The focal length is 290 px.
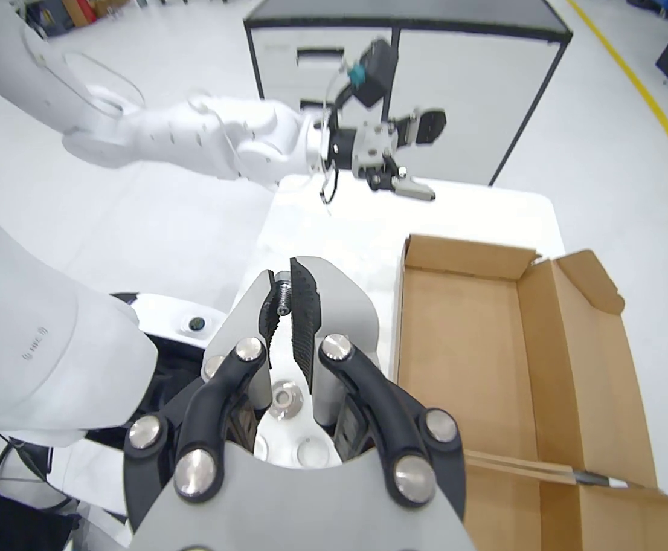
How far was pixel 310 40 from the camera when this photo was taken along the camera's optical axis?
65.3cm

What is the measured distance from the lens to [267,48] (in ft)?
2.23

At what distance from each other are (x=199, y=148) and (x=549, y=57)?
0.77 meters

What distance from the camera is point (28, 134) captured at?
2.13m

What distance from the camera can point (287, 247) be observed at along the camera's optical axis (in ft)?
1.89

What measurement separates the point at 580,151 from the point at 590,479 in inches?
84.67

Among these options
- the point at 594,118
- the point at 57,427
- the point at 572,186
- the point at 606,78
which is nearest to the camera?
the point at 57,427

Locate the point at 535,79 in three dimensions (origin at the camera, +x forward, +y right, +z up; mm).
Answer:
(675, 470, 457)

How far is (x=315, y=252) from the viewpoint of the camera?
569 mm

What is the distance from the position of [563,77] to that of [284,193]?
9.238 feet

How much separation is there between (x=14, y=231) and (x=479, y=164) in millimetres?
2508

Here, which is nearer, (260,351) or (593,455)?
(260,351)

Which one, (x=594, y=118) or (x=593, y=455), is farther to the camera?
(x=594, y=118)

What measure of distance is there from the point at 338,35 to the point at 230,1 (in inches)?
149.31

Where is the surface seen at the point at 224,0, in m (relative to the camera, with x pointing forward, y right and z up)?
(3.083, -1.252, 3.147)

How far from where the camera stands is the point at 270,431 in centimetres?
40.9

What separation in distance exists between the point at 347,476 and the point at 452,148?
95.9cm

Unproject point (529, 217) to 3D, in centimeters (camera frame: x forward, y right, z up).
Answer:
(62.2, 40.6, 12.0)

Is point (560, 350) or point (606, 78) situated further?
point (606, 78)

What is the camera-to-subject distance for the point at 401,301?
460mm

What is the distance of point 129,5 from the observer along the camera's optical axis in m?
3.60

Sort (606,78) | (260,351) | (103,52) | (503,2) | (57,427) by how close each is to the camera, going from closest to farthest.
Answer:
(260,351) < (57,427) < (503,2) < (606,78) < (103,52)

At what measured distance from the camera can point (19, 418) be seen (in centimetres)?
29.8
